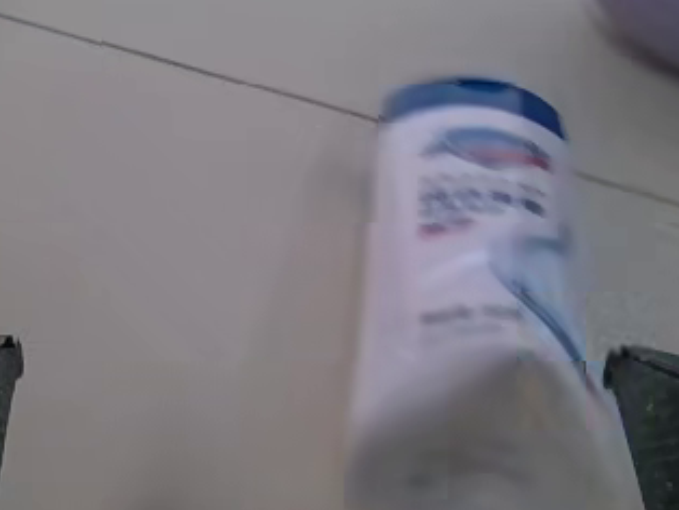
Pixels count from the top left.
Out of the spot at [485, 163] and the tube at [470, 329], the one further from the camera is the spot at [485, 163].
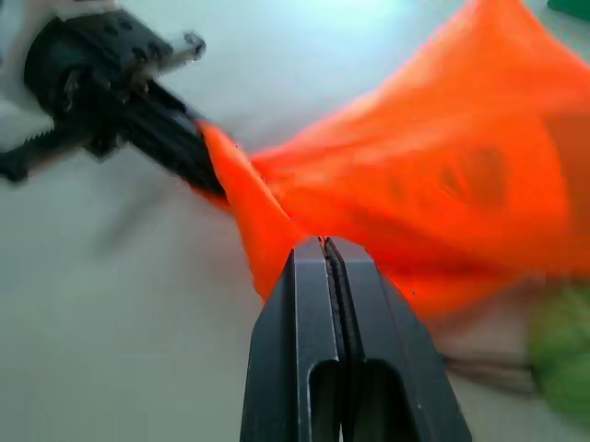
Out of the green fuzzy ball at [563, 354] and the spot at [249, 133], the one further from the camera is the spot at [249, 133].
